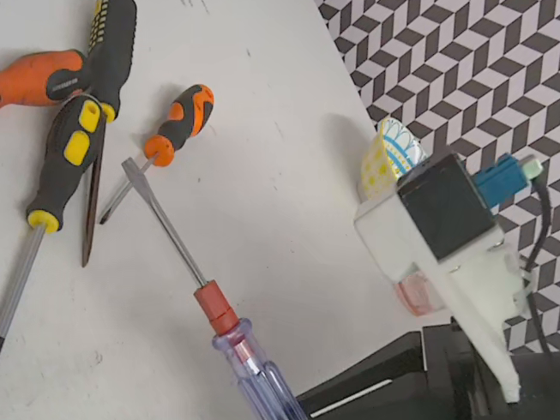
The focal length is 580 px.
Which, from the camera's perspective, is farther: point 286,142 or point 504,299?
point 286,142

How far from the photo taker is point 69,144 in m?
0.31

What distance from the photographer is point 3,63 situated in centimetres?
32.9

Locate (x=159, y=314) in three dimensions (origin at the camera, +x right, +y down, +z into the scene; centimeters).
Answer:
(-7.0, 5.9, 32.7)

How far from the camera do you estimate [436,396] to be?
0.22 meters

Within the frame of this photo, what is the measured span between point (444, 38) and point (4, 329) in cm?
65.7

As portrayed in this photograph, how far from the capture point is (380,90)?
0.80 m

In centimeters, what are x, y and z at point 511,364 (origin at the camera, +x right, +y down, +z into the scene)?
(8.7, 5.6, 22.2)

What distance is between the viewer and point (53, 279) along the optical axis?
282 mm

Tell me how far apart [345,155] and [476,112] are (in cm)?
20.7

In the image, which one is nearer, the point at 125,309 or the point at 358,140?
the point at 125,309

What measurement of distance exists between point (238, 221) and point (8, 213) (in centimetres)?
18.5

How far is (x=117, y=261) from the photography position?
32.0cm

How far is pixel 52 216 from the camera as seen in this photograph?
0.932ft

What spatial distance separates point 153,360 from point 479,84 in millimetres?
577

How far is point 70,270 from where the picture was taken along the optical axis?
0.959 ft

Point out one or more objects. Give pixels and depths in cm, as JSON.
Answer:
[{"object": "held screwdriver", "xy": [244, 356], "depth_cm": 26.7}]

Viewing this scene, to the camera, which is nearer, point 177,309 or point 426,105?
point 177,309
